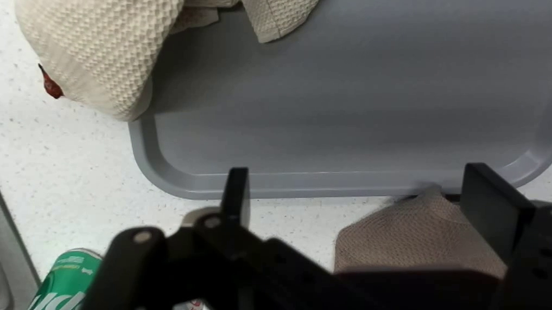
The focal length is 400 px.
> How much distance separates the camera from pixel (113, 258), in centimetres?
Depth: 10.0 centimetres.
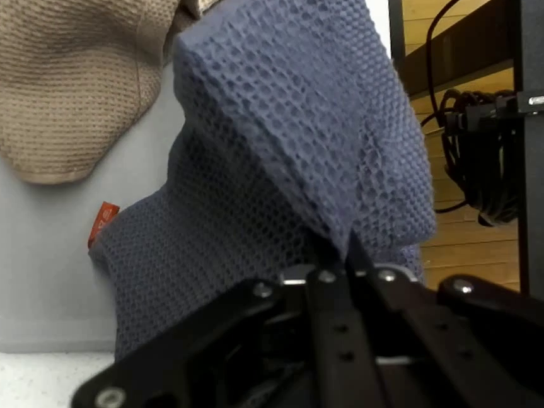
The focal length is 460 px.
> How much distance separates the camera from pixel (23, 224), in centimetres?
Depth: 35.6 centimetres.
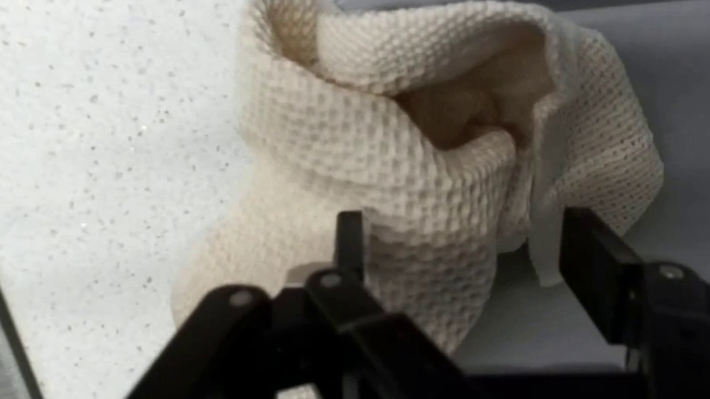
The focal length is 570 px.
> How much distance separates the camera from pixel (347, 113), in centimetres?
Depth: 16.6 centimetres.
